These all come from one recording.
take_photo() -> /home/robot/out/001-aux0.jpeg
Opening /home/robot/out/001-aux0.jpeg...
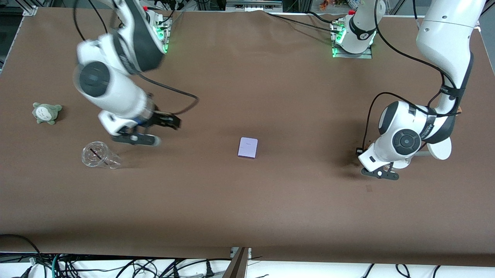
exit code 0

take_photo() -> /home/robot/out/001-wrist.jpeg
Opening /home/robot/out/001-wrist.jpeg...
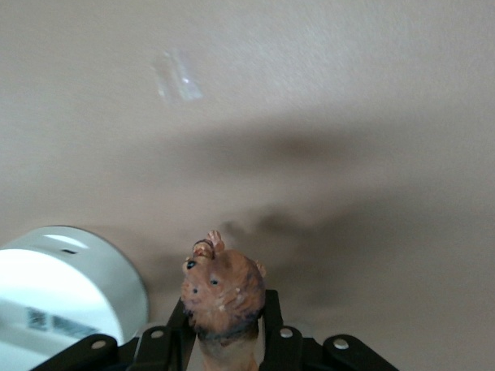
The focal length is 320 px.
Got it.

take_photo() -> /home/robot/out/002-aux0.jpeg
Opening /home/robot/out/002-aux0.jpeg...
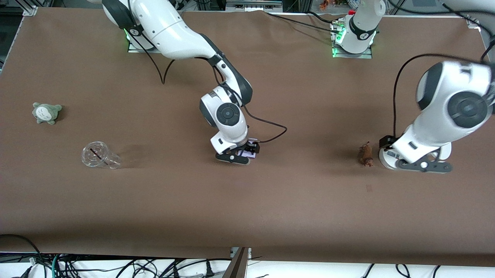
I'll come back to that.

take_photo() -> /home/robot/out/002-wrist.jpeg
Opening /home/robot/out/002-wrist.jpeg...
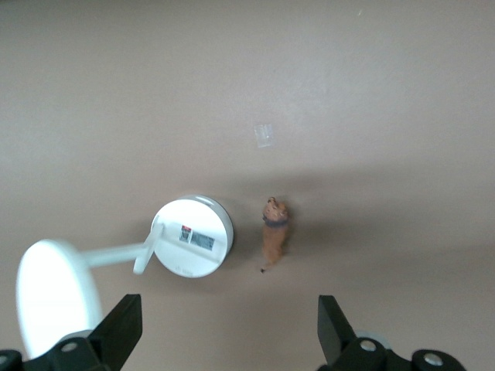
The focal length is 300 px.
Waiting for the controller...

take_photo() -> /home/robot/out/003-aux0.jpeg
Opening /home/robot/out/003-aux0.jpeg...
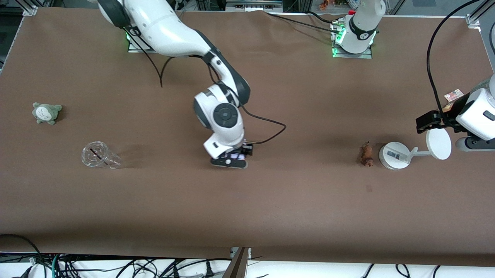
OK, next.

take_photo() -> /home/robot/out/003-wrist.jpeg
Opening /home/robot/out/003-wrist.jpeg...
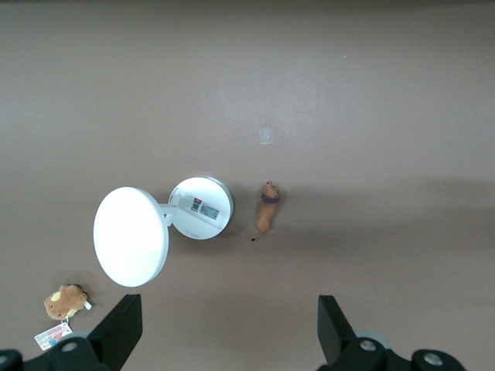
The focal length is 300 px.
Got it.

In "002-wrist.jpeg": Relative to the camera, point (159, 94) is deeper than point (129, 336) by 11.7 in.
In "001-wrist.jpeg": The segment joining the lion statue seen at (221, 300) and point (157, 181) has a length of 4.1 in.
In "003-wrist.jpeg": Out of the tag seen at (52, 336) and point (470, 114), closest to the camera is point (470, 114).
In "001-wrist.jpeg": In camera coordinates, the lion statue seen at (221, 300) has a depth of 4.7 in.
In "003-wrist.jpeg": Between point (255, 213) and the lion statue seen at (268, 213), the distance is 2.4 in.
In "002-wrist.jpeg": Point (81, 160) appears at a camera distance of 18.7 in.
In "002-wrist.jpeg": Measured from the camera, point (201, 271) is 17.1 in away.
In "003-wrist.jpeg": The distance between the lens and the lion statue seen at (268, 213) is 20.5 in.
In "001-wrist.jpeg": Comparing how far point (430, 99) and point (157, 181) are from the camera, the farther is point (157, 181).
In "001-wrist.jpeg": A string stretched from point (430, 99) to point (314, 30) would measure 2.8 in.
